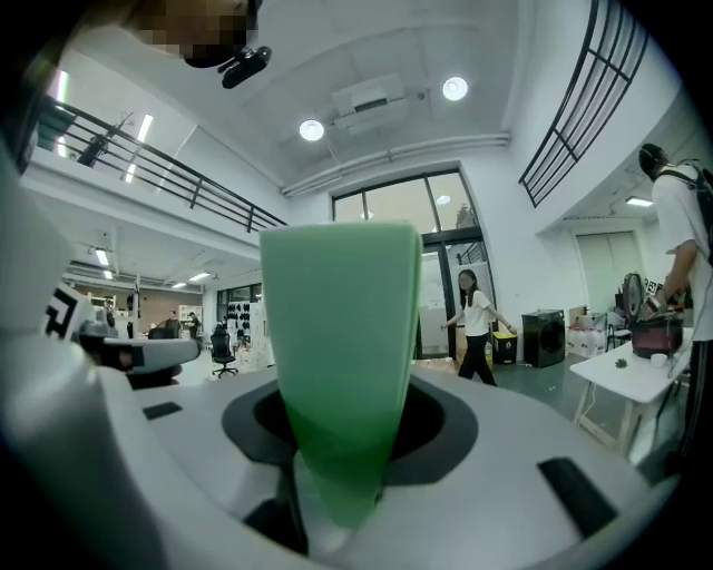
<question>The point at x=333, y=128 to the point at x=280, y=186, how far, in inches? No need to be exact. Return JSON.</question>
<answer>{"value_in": 81}</answer>
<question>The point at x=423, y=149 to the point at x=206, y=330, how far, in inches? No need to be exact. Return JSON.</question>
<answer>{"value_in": 383}</answer>
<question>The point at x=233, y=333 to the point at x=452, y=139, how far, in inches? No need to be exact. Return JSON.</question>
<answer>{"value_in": 316}</answer>
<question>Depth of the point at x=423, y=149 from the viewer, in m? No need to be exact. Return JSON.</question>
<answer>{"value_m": 3.00}</answer>
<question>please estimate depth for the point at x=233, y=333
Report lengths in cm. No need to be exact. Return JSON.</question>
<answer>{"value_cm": 475}</answer>
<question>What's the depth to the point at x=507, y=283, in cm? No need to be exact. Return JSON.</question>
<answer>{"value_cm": 243}</answer>
